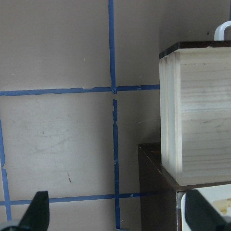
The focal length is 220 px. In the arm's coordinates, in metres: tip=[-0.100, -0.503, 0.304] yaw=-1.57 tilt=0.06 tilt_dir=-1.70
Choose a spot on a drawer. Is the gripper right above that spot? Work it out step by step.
Drawer: at (207, 116)
Where the gripper would land: (96, 125)
Error right in the picture ≈ 0.173 m
Error up in the picture ≈ 0.030 m
Picture right, in the arm's axes = (cos(yaw), sin(yaw)) = (cos(-1.57), sin(-1.57)) = (0.001, -1.000)
Picture up, in the arm's axes = (-sin(yaw), cos(yaw)) = (1.000, 0.001)
Move = error right · picture right + error up · picture up = 0.173 · (0.001, -1.000) + 0.030 · (1.000, 0.001) = (0.030, -0.173) m
Target = tip + move = (-0.100, -0.503) + (0.030, -0.173) = (-0.070, -0.676) m
Length of the move = √(0.030² + (-0.173)²) = 0.176 m
Lined up (within 0.02 m)? 0.176 ≥ 0.02, so no
